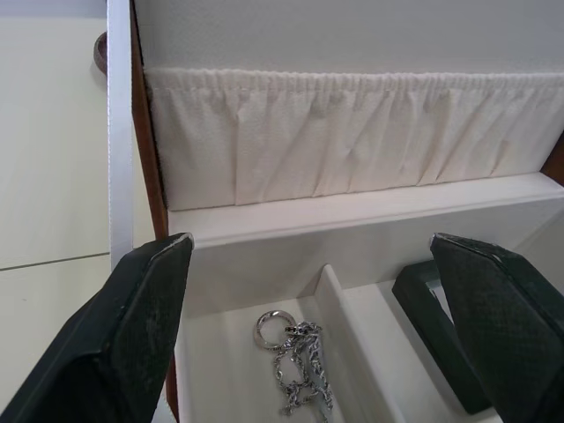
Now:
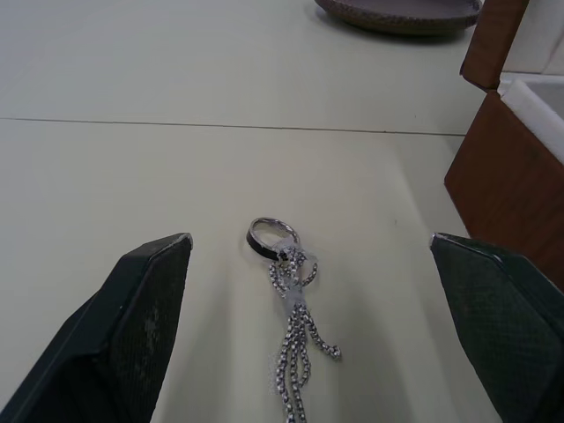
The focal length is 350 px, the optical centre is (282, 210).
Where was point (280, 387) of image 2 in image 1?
out of view
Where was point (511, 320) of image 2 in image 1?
on the gripper
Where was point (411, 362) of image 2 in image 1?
out of view
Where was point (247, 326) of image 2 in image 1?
out of view
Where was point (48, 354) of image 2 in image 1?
on the gripper
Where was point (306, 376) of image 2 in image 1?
out of view
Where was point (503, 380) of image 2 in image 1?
on the gripper
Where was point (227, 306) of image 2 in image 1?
out of view
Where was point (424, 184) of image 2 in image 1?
hidden
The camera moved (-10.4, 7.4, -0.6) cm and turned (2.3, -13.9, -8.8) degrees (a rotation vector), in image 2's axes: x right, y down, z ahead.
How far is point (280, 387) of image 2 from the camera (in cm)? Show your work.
Same point in image 1: out of view, so can't triangulate
Depth by eye ≈ 11.3 cm
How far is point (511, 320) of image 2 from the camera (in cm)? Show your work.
Same point in image 1: it moves with the camera, so can't triangulate
Depth by eye ≈ 6.6 cm
